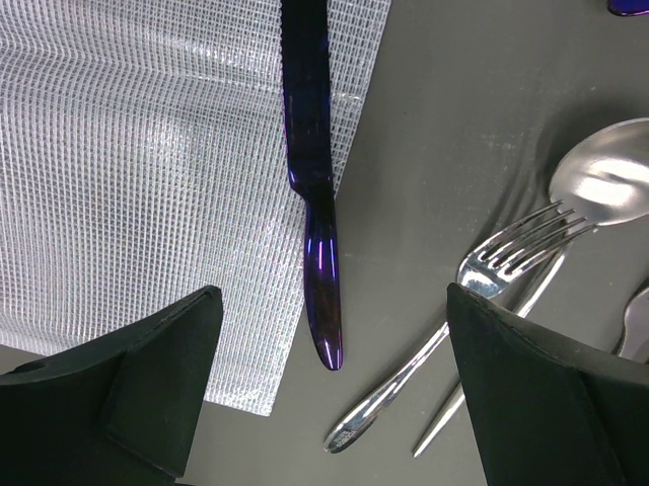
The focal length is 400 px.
How far should you strafe to line up with the purple handle seen at (320, 242) (centimetres)?
0.5 left
Does the extended centerline of the gripper come within 3 centimetres of the slim dark blue metallic knife seen at (305, 43)? Yes or no?
No.
Along the approach vector, what's the offset from the TCP to the slim dark blue metallic knife seen at (305, 43) (centimetres)? Number only.
7.5
How far are the gripper fingertips from the silver spoon seen at (600, 179) (centimetres)? Number only.
11.2
Along the direction of approach, how far does the purple handle seen at (320, 242) lie ahead of the tips (centimetres)? Number only.
3.7
How far to go forward till I'm level with the silver fork seen at (517, 248) (centimetres)? Number only.
3.5
Need the left-right offset of the silver fork seen at (517, 248) wrt the fingertips. Answer in centimetres.
8.6 right
